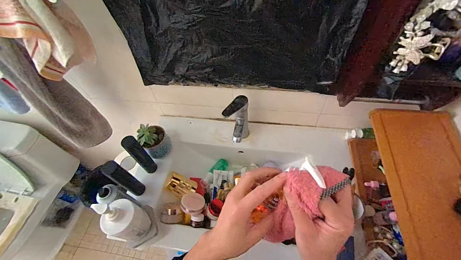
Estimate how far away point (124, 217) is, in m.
0.457
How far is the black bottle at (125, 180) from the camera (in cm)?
61.3
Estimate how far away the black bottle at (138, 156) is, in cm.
65.0
